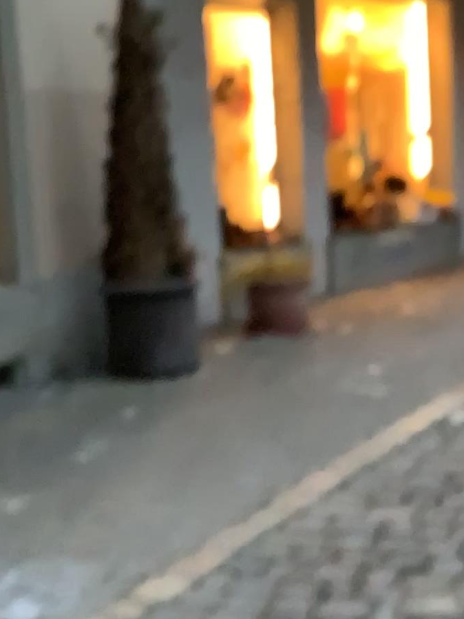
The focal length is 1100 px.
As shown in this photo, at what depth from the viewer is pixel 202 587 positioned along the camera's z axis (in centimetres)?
340

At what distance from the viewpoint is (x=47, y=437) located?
4996 millimetres

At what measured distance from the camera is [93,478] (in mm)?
4388

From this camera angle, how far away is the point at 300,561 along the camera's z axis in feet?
11.6
